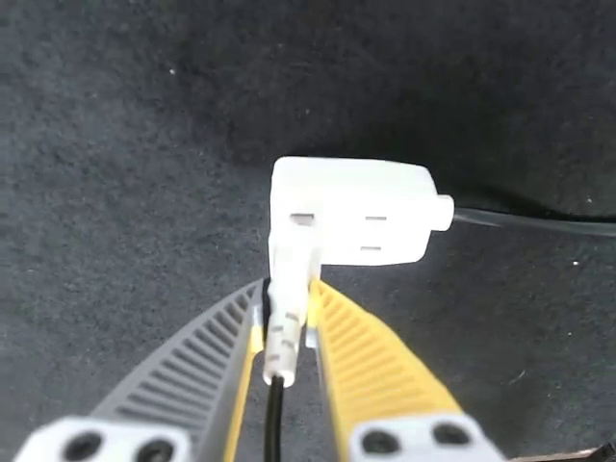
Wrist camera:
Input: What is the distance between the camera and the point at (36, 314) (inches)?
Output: 6.6 inches
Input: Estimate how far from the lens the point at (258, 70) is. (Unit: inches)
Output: 5.0 inches
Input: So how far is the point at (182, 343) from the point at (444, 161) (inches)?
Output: 3.8 inches
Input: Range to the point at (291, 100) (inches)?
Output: 5.1 inches
